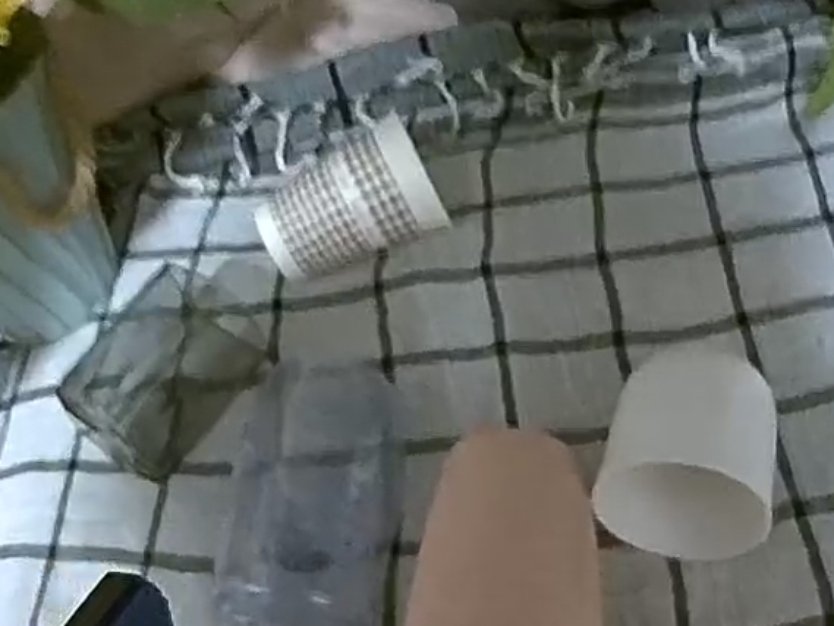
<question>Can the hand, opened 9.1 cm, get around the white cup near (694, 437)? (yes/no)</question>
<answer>yes</answer>
